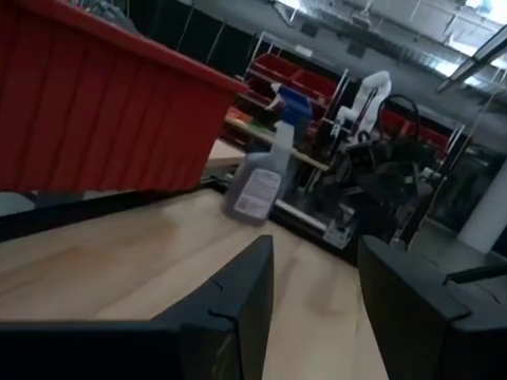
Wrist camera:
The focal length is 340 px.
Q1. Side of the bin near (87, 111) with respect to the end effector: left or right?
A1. left

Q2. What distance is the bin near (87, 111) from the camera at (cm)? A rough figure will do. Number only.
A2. 38

